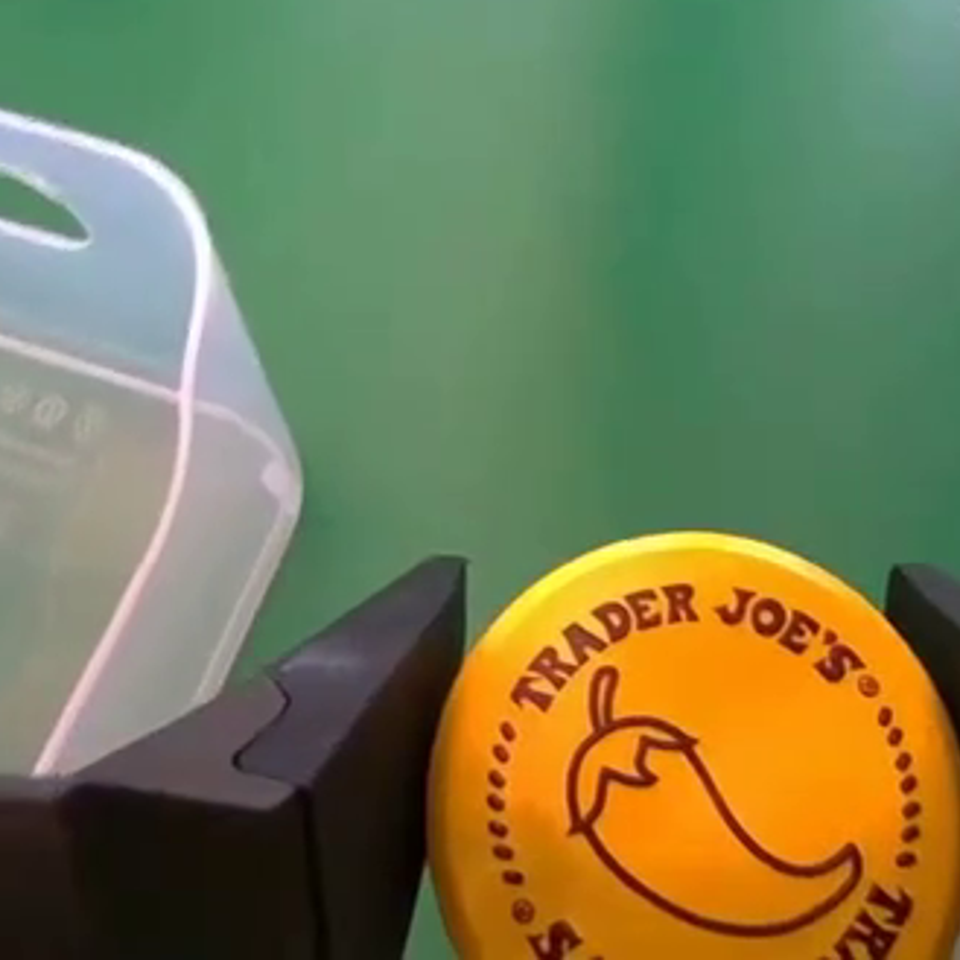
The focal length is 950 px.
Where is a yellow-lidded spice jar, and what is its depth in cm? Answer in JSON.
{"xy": [701, 751], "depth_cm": 7.6}
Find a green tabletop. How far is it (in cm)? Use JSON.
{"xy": [818, 202], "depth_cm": 23.3}
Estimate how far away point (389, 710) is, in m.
0.076
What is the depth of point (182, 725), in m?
0.066
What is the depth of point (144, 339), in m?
0.192
